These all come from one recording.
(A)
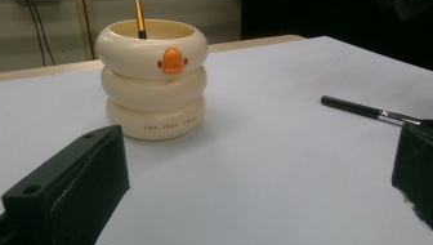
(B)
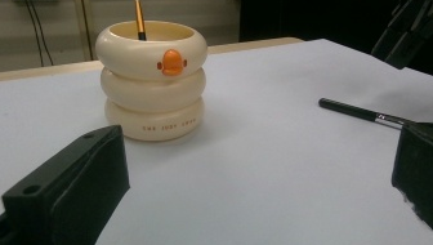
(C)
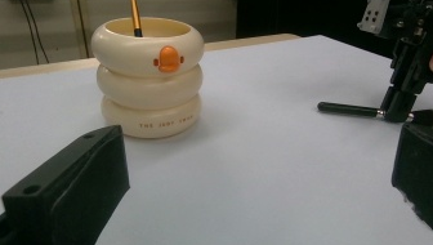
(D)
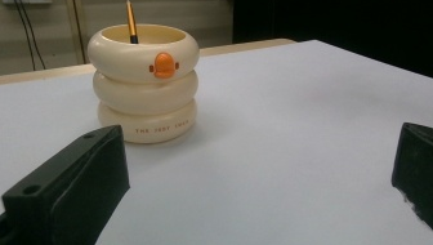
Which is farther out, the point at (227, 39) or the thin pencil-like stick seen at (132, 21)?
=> the point at (227, 39)
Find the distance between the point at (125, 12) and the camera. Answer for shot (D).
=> That's 57.8 in.
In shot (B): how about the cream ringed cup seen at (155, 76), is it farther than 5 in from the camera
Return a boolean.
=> true
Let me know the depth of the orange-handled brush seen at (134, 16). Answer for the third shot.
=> Close to 11.1 in.
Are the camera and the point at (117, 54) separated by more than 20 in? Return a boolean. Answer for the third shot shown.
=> false
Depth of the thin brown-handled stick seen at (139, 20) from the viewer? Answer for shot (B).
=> That's 11.2 in.
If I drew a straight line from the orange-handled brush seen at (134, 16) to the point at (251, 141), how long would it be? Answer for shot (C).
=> It comes to 6.8 in.
